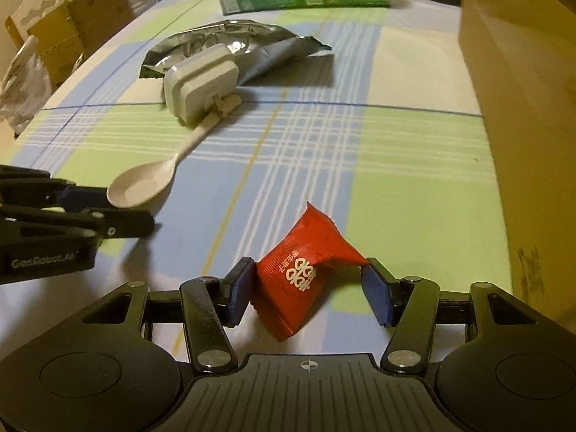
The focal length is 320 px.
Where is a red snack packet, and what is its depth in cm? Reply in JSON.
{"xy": [293, 273], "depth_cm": 13.1}
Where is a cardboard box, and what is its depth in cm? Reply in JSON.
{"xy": [558, 45], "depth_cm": 9.7}
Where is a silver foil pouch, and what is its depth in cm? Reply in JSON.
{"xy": [260, 46], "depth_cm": 26.9}
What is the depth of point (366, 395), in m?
0.046
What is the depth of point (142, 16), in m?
0.549
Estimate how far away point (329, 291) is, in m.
0.163
